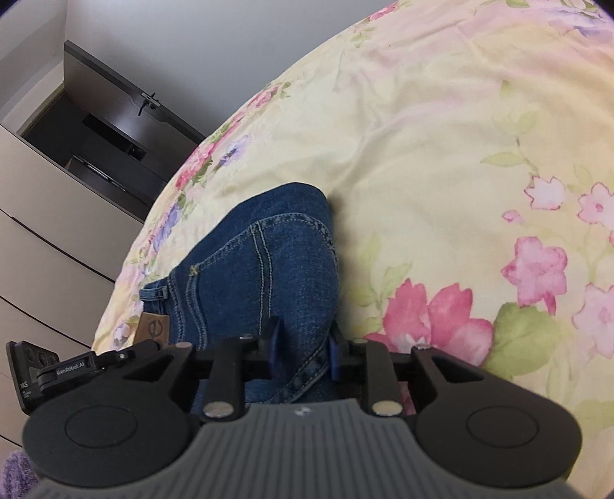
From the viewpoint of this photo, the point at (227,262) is 18.6 centimeters away.
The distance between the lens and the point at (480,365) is 9.5 centimeters.
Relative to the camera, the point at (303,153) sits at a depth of 26.5 centimeters.
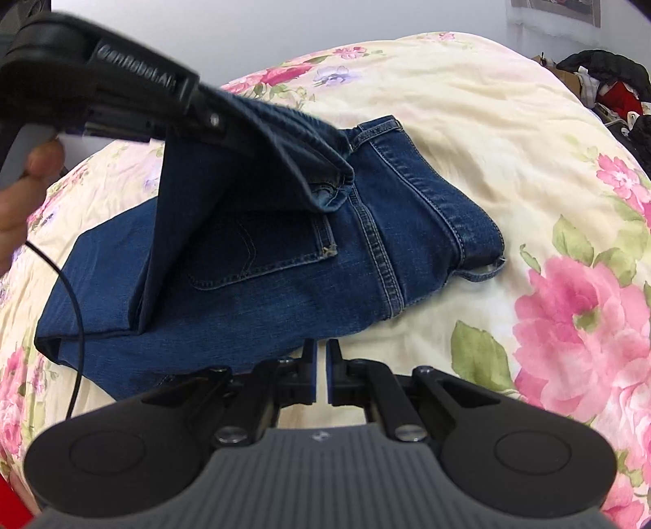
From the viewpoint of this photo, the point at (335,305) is 21.6 centimeters away.
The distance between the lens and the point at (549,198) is 22.1 centimeters.
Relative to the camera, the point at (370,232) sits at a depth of 22.2 centimeters.
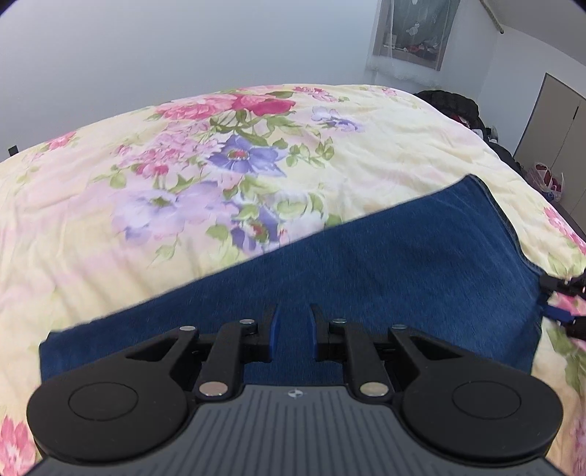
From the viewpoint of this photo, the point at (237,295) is 22.3 centimeters away.
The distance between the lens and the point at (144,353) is 7.4 centimeters.
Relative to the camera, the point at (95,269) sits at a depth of 22.9 centimeters.
